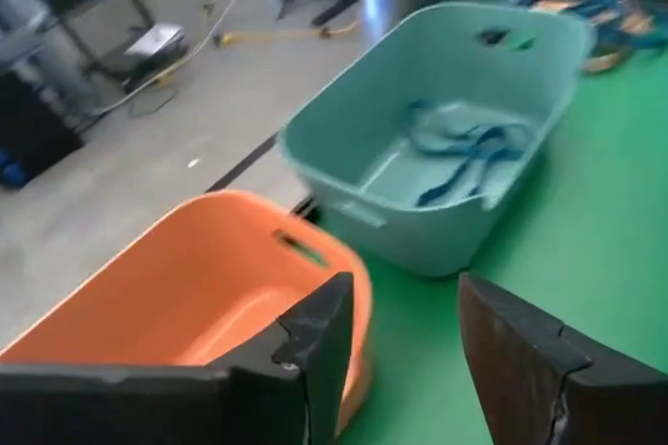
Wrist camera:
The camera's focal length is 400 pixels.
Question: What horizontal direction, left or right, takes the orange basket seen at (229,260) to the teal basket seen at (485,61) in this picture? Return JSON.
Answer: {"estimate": "right"}

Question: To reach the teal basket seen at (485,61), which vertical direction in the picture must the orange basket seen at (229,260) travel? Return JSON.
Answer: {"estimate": "up"}

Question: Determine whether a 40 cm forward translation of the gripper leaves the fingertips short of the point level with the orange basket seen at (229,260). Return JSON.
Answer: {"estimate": false}

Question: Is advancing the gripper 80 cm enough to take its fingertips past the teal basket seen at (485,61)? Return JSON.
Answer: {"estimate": true}

